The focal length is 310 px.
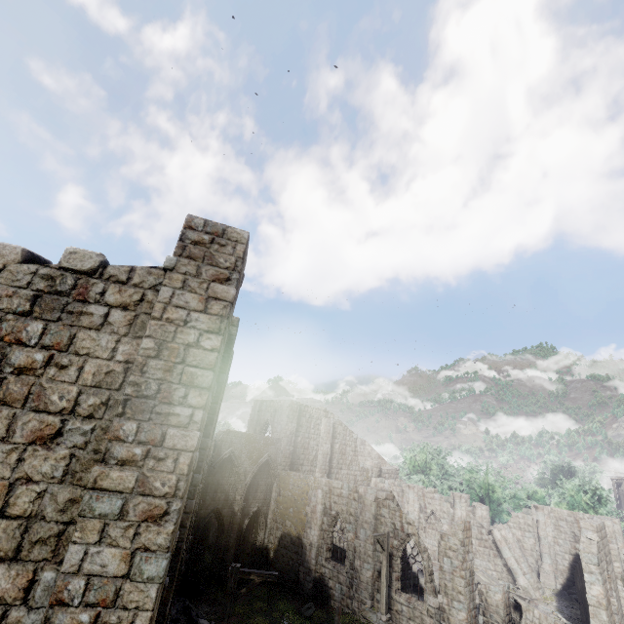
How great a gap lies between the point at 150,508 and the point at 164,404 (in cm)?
149

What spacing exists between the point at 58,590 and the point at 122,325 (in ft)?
12.3

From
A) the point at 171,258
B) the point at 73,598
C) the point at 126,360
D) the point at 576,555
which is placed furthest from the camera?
the point at 576,555

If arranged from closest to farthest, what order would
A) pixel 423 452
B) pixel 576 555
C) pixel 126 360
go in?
1. pixel 126 360
2. pixel 576 555
3. pixel 423 452

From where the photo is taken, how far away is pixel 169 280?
5.84 metres

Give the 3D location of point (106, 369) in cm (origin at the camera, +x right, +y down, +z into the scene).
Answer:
(-351, 97, 533)

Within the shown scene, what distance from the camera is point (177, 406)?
17.0ft

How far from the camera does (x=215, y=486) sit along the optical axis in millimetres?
22547

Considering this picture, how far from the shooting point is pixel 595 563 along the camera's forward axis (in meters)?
17.5

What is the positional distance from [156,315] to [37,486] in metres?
2.97

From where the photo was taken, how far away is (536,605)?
71.8 feet

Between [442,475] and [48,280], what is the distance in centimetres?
5158

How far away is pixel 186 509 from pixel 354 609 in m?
16.6

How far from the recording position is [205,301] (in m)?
5.89

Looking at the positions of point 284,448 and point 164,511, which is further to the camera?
point 284,448

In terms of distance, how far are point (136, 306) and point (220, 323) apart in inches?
62.3

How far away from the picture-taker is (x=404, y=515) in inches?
742

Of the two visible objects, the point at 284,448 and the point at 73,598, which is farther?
the point at 284,448

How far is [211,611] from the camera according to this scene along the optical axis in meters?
17.8

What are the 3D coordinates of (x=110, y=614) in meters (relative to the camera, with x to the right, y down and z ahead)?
(-2.66, 4.01, 4.13)

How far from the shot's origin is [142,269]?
6.06 meters

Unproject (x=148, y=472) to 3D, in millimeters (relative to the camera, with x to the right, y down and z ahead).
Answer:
(-2497, 2452, 4770)
